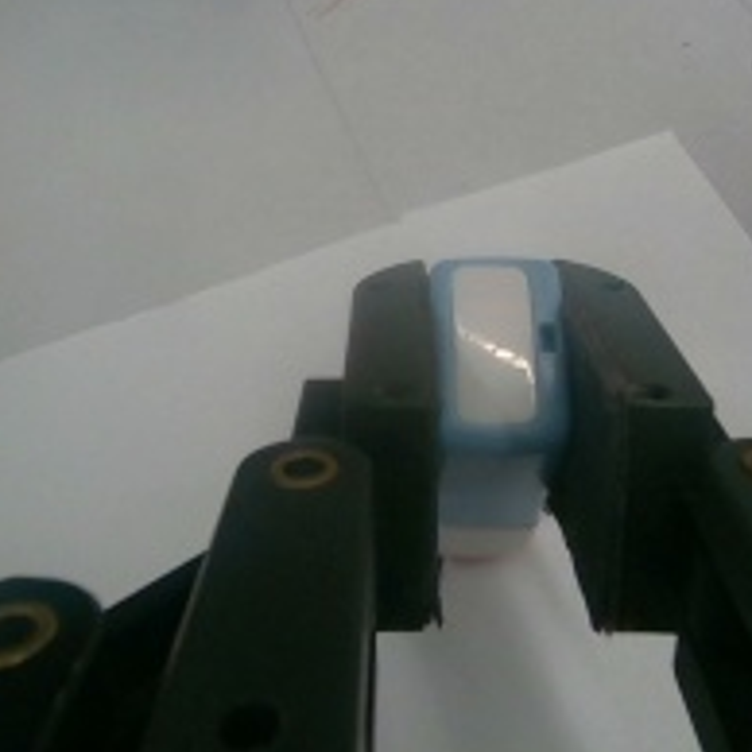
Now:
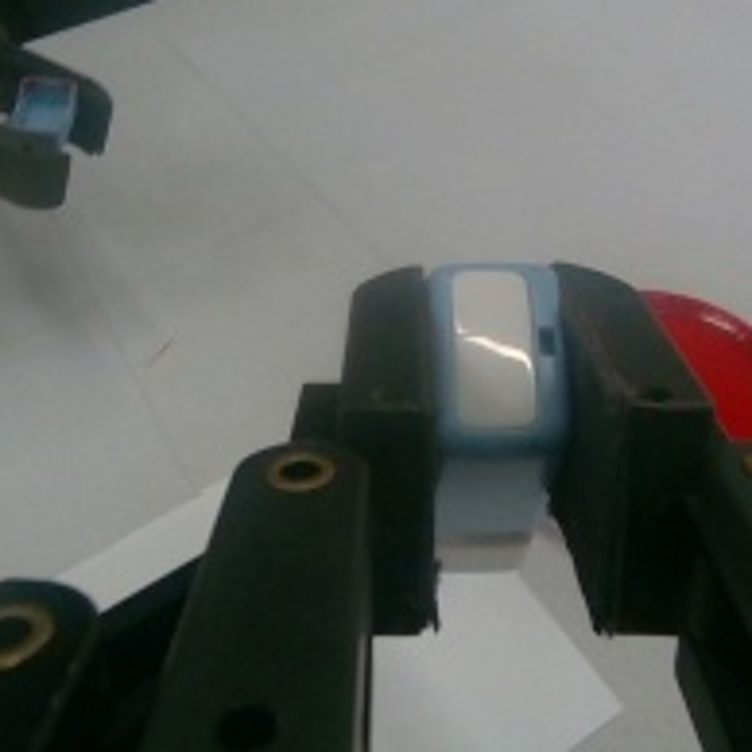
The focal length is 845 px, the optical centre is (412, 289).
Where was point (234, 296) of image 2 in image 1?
out of view
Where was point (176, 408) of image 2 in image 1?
[355, 79]
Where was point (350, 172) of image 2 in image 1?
out of view
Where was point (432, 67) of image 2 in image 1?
out of view
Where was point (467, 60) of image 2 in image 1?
out of view
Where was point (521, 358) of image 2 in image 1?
moved
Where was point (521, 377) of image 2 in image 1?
moved
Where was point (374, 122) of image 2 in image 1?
out of view
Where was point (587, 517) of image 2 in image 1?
on the gripper
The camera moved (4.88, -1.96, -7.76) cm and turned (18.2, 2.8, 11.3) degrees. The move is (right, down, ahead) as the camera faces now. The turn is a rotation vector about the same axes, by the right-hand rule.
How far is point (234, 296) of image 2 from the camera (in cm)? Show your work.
Same point in image 1: out of view, so can't triangulate
Estimated depth ≈ 29.2 cm
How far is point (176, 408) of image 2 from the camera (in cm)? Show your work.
Same point in image 1: (355, 79)
Lens distortion: small
With the camera's turn undone = (355, 79) rotated by (-18.2, -2.8, -11.3) degrees = (302, 369)
Parallax in x = 302 - 176 = 126 px
Pixels from centre = 302 - 412 = -110 px
Depth = (focal length · move right - pixels from centre · move ahead) / parallax = (845 · 4.88 - (-110) · (-7.76)) / 126 = (4123.6 - 853.6) / 126 = 3270 / 126 = 26.0 cm
